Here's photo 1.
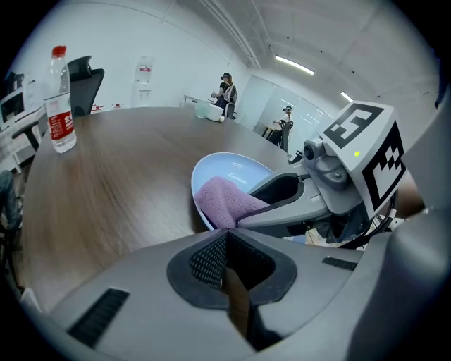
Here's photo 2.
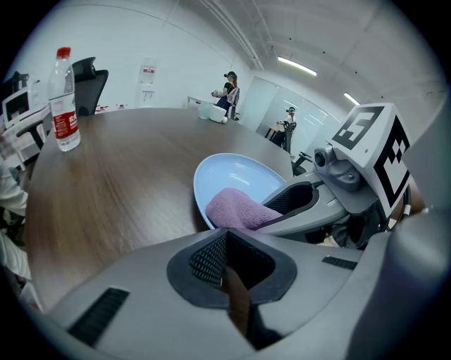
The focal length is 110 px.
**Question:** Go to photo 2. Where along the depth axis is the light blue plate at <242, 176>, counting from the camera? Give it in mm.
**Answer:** 262

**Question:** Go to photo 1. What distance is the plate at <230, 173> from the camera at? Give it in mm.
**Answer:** 251

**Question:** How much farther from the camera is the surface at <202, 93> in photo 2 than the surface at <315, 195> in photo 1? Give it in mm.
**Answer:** 2470

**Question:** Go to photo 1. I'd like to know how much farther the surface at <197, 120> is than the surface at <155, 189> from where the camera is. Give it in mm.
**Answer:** 365

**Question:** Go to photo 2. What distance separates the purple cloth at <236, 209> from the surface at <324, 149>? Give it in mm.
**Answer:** 120

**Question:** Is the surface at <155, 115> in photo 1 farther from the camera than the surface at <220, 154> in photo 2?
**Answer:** Yes.

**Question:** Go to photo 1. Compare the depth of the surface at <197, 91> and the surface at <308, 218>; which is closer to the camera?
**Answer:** surface at <308, 218>

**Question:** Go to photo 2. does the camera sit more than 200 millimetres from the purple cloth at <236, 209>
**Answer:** No.

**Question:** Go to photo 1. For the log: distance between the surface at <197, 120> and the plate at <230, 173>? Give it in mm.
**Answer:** 434

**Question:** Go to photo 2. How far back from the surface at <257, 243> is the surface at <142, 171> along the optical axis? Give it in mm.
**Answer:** 94

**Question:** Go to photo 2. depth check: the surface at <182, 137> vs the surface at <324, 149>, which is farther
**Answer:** surface at <182, 137>

